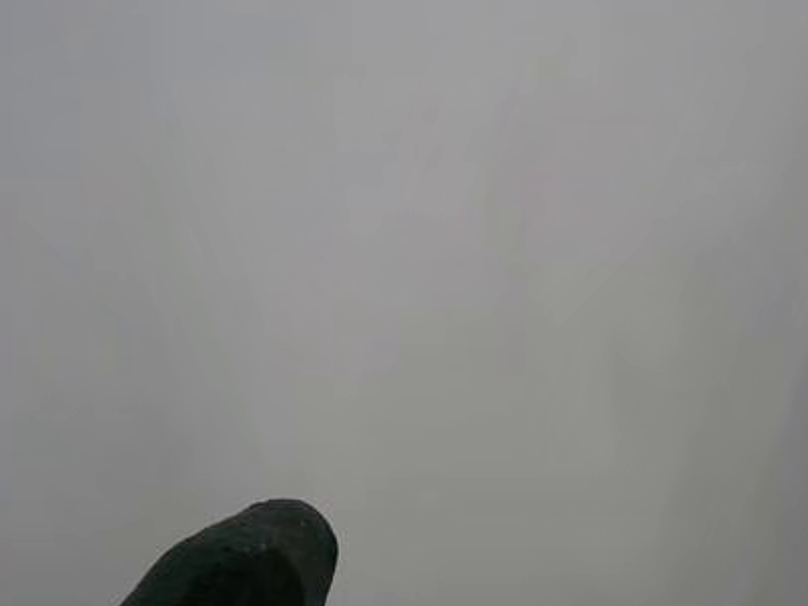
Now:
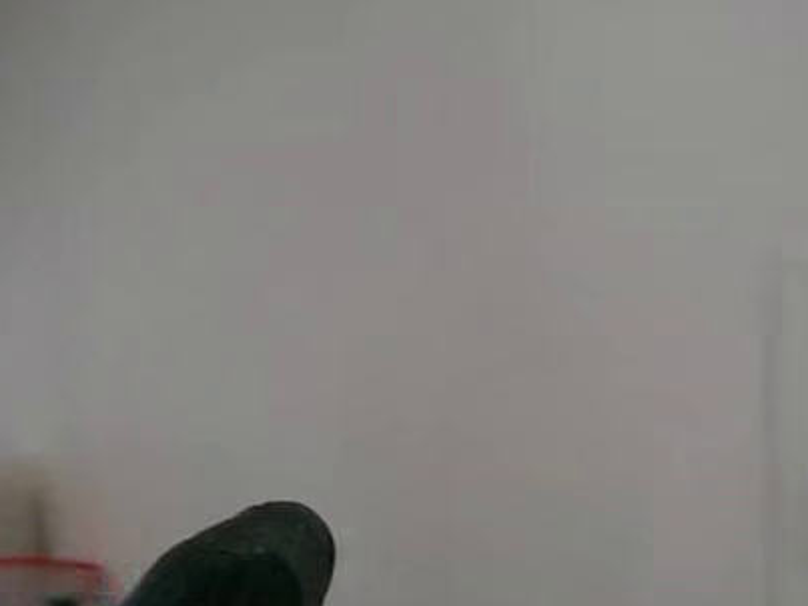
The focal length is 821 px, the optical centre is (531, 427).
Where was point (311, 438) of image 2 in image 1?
out of view
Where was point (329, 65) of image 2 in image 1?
out of view
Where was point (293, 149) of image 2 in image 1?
out of view
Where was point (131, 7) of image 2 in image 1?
out of view
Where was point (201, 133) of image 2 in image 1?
out of view
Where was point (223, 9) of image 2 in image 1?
out of view
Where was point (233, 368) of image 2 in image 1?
out of view
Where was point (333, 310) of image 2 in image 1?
out of view
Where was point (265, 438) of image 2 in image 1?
out of view
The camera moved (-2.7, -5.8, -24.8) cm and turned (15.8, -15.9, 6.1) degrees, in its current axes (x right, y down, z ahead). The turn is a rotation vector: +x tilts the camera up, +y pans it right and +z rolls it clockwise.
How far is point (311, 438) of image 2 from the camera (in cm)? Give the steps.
Match in image 1: out of view, so can't triangulate
Depth ≈ 81.0 cm
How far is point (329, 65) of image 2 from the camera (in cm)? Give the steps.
Match in image 1: out of view, so can't triangulate
Depth ≈ 78.6 cm
